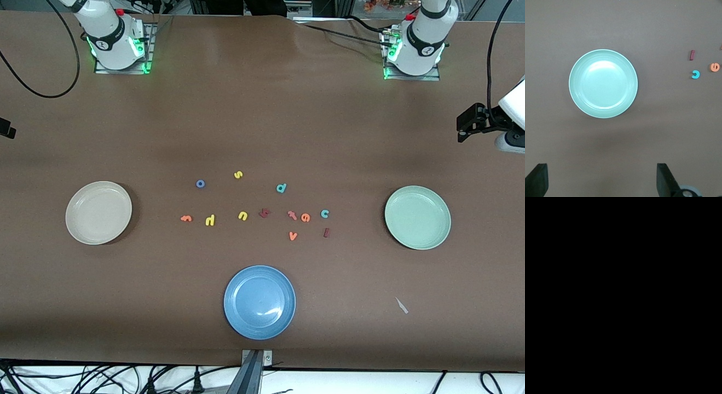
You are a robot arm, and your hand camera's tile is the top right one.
### What's the green plate at (603,83)'s width, in millimetres? Leave out the unit.
198

